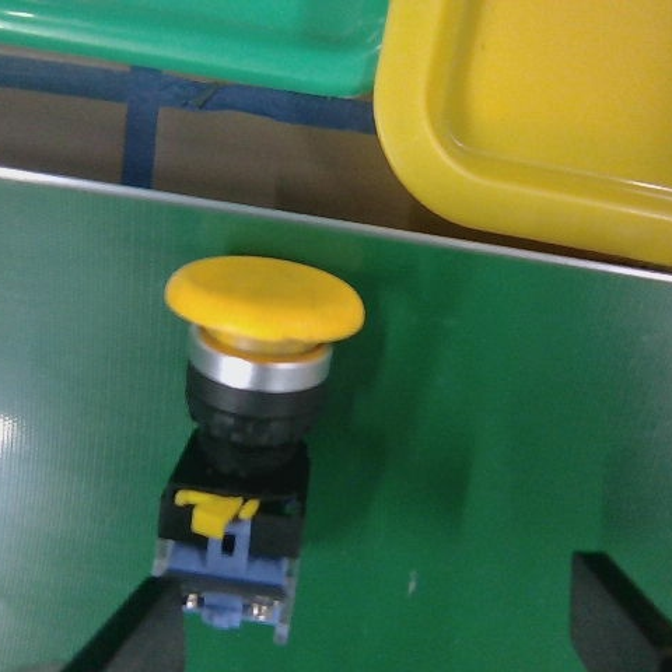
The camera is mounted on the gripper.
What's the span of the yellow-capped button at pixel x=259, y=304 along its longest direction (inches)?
around 1.6 inches
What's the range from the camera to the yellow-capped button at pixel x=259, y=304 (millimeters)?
around 127 millimeters
